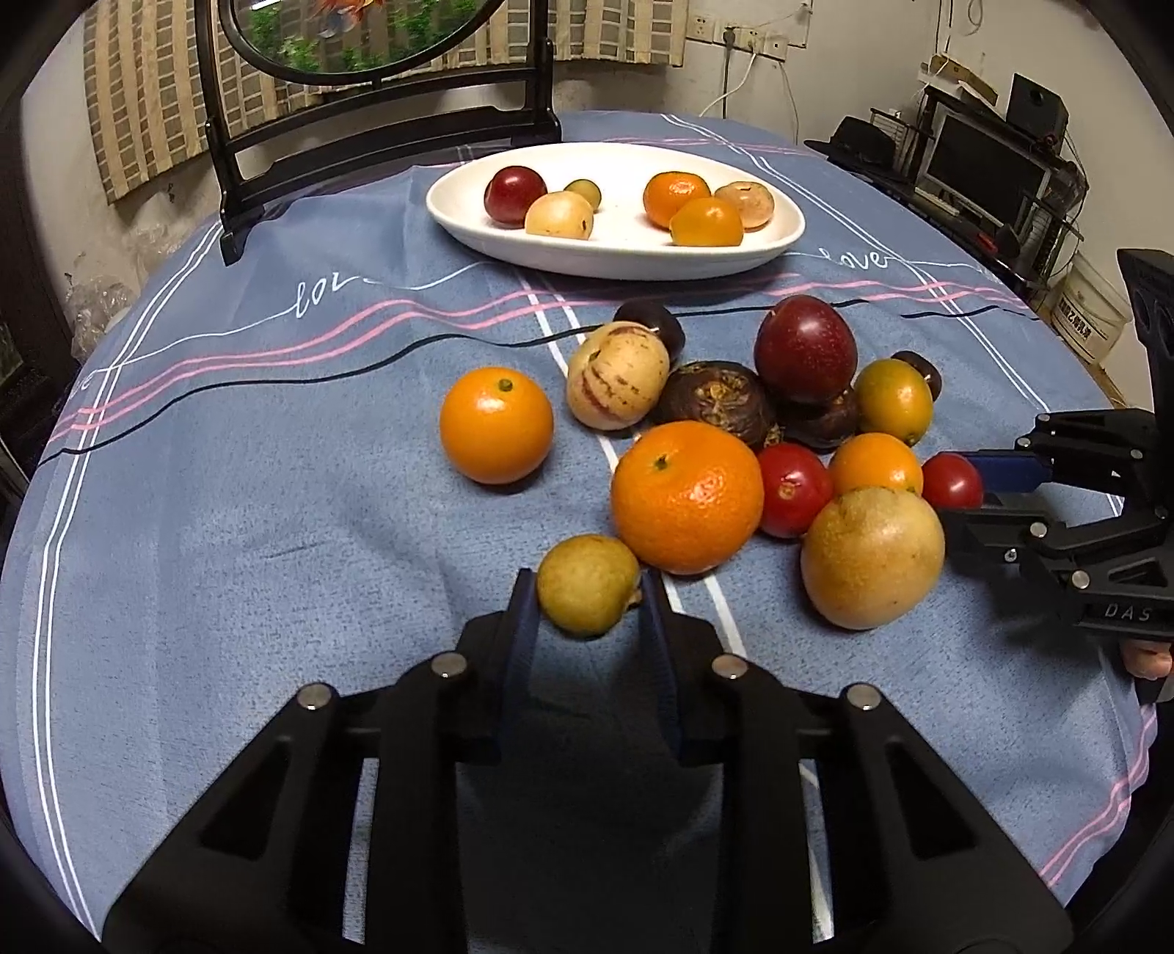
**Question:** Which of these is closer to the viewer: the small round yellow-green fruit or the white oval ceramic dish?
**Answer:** the small round yellow-green fruit

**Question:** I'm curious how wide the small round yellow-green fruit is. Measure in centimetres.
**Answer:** about 2.8 centimeters

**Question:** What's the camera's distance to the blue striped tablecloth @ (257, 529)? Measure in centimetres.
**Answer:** about 12.7 centimeters

